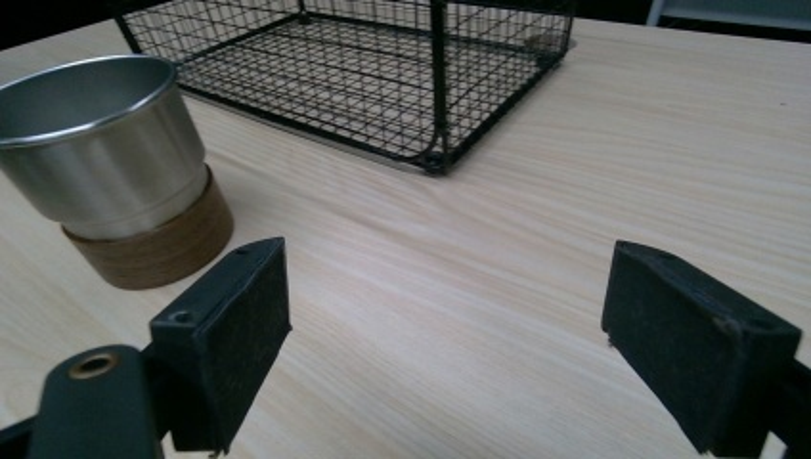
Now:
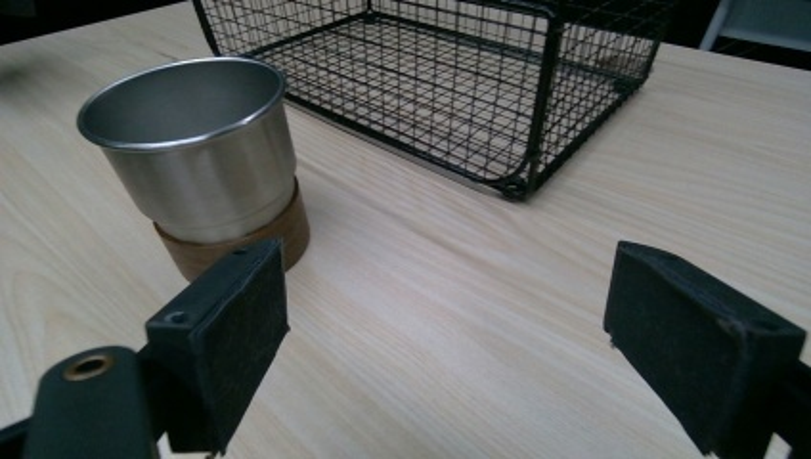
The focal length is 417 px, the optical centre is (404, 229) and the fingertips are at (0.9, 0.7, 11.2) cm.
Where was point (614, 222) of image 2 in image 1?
[532, 186]
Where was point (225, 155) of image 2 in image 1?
[119, 144]
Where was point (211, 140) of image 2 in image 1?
[98, 128]
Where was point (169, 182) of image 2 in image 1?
[62, 176]
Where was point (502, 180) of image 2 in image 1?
[419, 156]
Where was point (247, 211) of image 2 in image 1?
[154, 201]
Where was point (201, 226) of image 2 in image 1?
[108, 221]
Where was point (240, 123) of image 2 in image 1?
[128, 109]
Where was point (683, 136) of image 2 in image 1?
[601, 102]
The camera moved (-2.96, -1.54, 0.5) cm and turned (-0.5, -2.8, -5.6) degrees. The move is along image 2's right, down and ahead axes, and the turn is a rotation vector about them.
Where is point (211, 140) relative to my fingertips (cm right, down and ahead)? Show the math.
In image 1: (98, 128)
Lens distortion: small
With the camera's turn undone = (98, 128) rotated by (0.5, 2.8, 5.6) degrees = (139, 100)
Disparity in x = 139 - 211 = -72 px
Pixels from centre = 139 - 404 = -265 px
Depth = (focal length * move right - pixels from centre * move ahead) / disparity = (417 * (-2.96) - (-265) * 0.5) / (-72) = (-1234.32 - (-132.5)) / (-72) = -1101.82 / (-72) = 15.3 cm
Right of the camera = (x - centre x) * depth / focal length = (211 - 404) * 15.3 / 417 = -7.1 cm
Down from the camera = (y - centre y) * depth / focal length = (140 - 229) * 15.3 / 417 = -3.3 cm
Offset = (right, down, depth) - fingertips = (-7.1, -3.3, 15.3) - (0.9, 0.7, 11.2) = (-8.0, -4.0, 4.1) cm
Is that point where the fingertips would close? no
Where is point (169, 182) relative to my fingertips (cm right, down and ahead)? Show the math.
In image 1: (62, 176)
Lens distortion: small
With the camera's turn undone = (62, 176) rotated by (0.5, 2.8, 5.6) degrees = (101, 143)
Disparity in x = 101 - 169 = -68 px
Pixels from centre = 101 - 404 = -303 px
Depth = (focal length * move right - pixels from centre * move ahead) / disparity = (417 * (-2.96) - (-303) * 0.5) / (-68) = (-1234.32 - (-151.5)) / (-68) = -1082.82 / (-68) = 15.9 cm
Right of the camera = (x - centre x) * depth / focal length = (169 - 404) * 15.9 / 417 = -9.0 cm
Down from the camera = (y - centre y) * depth / focal length = (182 - 229) * 15.9 / 417 = -1.8 cm
Offset = (right, down, depth) - fingertips = (-9.0, -1.8, 15.9) - (0.9, 0.7, 11.2) = (-9.9, -2.5, 4.7) cm
Is that point where the fingertips would close? no
